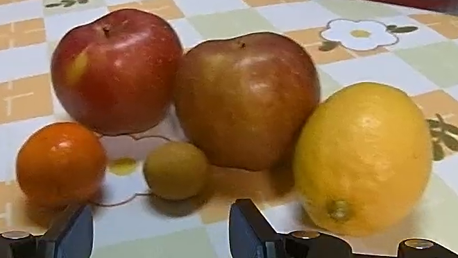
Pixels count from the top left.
Which side of the image would the tangerine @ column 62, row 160 move toward on its way to the lemon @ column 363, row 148, the left or the right?
Answer: right
With the wrist camera held in place, toward which side should the red apple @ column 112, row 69 be moved to centre it horizontally in the image?
Answer: right
The tangerine stays put; if you carried the small yellow fruit @ column 174, row 170 there, would you move it right or left across the image?
Answer: left
